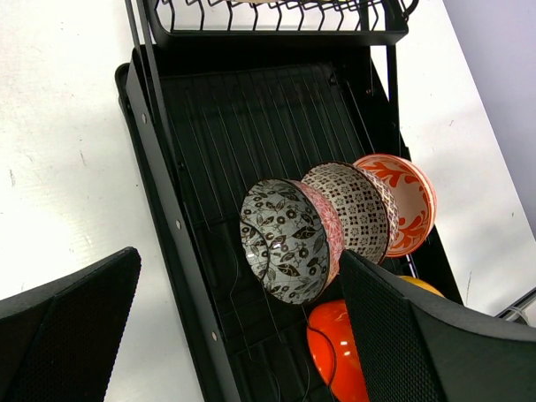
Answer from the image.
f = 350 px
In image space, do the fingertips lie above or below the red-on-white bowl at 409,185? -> below
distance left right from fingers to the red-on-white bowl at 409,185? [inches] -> 7.0 inches right
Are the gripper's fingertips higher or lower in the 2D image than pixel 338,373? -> higher
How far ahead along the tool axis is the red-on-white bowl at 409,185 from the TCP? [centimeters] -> 18.9 centimeters
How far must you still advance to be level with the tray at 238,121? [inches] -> 10.0 inches
